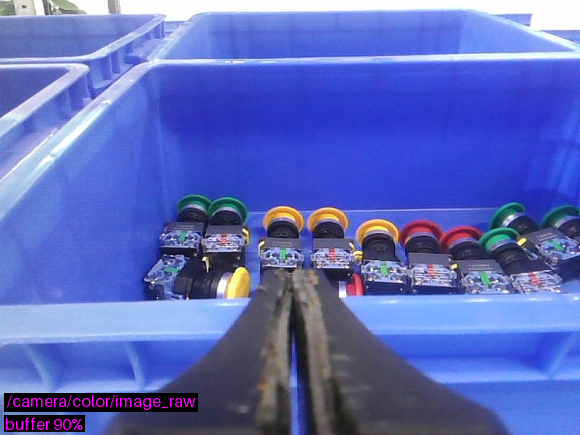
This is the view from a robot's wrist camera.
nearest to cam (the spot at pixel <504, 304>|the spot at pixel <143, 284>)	spot at pixel <504, 304>
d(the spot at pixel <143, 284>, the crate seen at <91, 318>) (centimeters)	21
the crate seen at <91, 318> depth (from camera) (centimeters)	15
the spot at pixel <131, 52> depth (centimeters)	52
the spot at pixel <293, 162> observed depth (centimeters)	44
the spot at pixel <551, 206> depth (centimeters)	46
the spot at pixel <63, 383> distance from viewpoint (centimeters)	16
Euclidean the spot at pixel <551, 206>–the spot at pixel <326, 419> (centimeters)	47
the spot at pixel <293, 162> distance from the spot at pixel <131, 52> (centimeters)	24
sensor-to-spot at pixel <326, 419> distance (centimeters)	7
